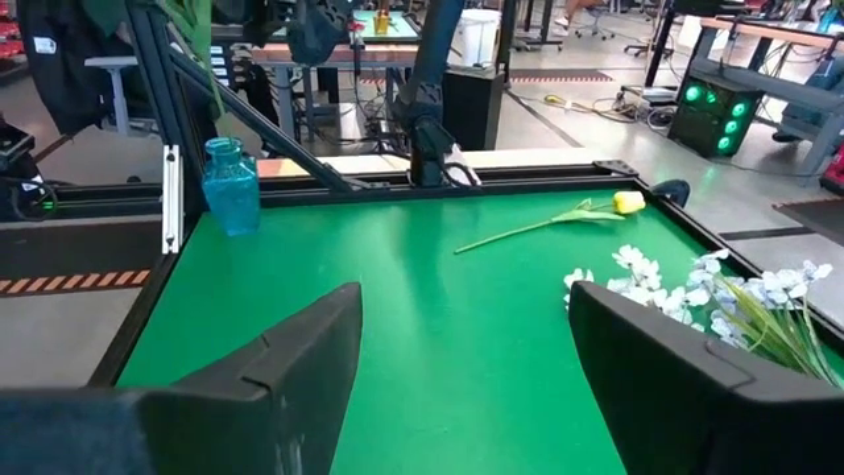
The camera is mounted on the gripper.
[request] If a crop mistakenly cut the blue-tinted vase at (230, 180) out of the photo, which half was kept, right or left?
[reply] right
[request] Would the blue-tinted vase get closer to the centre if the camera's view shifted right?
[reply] no
